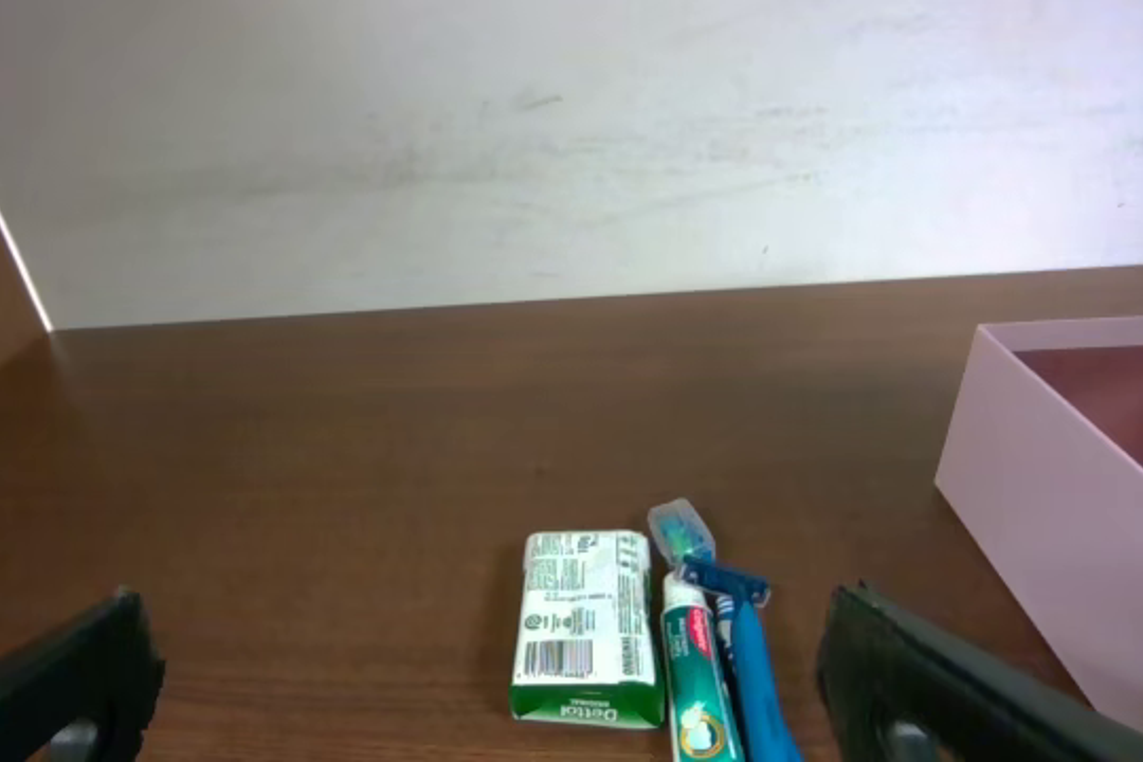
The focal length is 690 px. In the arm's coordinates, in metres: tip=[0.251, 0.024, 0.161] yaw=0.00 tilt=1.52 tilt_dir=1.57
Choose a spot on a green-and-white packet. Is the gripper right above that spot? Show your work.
Green-and-white packet: pixel (585, 631)
Where the gripper would land: below the image
Error right in the image ≈ 0.022 m
Error up in the image ≈ 0.118 m
Image right, in the arm's axes = (cos(yaw), sin(yaw)) = (cos(0.00), sin(0.00)) = (1.000, 0.000)
Image up, in the arm's axes = (-sin(yaw), cos(yaw)) = (0.000, 1.000)
Move = error right · image right + error up · image up = 0.022 · (1.000, 0.000) + 0.118 · (0.000, 1.000) = (0.022, 0.118) m
New position = tip + move = (0.251, 0.024) + (0.022, 0.118) = (0.273, 0.142) m
Length of the move = √(0.022² + 0.118²) = 0.120 m
Lined up (within 0.02 m)? 0.120 ≥ 0.02, so no
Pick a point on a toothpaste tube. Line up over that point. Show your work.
Toothpaste tube: pixel (699, 682)
Where the gripper would land: below the image
Error right in the image ≈ 0.062 m
Error up in the image ≈ 0.101 m
Image right, in the arm's axes = (cos(yaw), sin(yaw)) = (cos(0.00), sin(0.00)) = (1.000, 0.000)
Image up, in the arm's axes = (-sin(yaw), cos(yaw)) = (0.000, 1.000)
Move = error right · image right + error up · image up = 0.062 · (1.000, 0.000) + 0.101 · (0.000, 1.000) = (0.062, 0.101) m
New position = tip + move = (0.251, 0.024) + (0.062, 0.101) = (0.313, 0.125) m
Length of the move = √(0.062² + 0.101²) = 0.119 m
Lined up already (within 0.02 m)? 0.119 ≥ 0.02, so no
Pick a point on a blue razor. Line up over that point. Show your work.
Blue razor: pixel (748, 648)
Where the gripper would land: below the image
Error right in the image ≈ 0.084 m
Error up in the image ≈ 0.113 m
Image right, in the arm's axes = (cos(yaw), sin(yaw)) = (cos(0.00), sin(0.00)) = (1.000, 0.000)
Image up, in the arm's axes = (-sin(yaw), cos(yaw)) = (0.000, 1.000)
Move = error right · image right + error up · image up = 0.084 · (1.000, 0.000) + 0.113 · (0.000, 1.000) = (0.084, 0.113) m
New position = tip + move = (0.251, 0.024) + (0.084, 0.113) = (0.335, 0.137) m
Length of the move = √(0.084² + 0.113²) = 0.141 m
Lined up already (within 0.02 m)? 0.141 ≥ 0.02, so no
